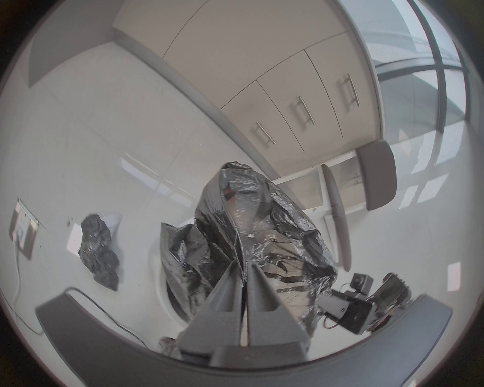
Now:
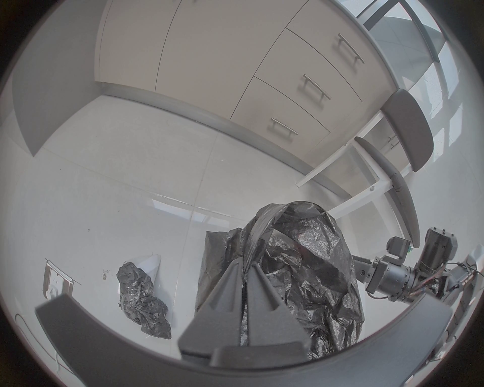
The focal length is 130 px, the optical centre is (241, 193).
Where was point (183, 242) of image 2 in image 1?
[144, 208]
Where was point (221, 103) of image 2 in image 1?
[218, 92]
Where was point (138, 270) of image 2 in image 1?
[101, 223]
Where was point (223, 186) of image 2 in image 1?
[193, 168]
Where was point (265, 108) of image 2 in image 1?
[255, 112]
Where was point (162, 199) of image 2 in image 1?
[135, 164]
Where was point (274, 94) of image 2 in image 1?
[267, 103]
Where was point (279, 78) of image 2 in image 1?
[277, 91]
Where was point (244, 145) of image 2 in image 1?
[225, 136]
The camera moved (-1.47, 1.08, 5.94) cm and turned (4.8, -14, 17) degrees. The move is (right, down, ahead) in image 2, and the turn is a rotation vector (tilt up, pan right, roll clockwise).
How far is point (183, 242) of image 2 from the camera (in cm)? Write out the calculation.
Same point in image 1: (144, 208)
Lens distortion: too large to triangulate
Depth: about 33.1 cm
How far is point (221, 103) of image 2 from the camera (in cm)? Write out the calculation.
Same point in image 1: (218, 92)
Lens distortion: too large to triangulate
Depth: about 48.7 cm
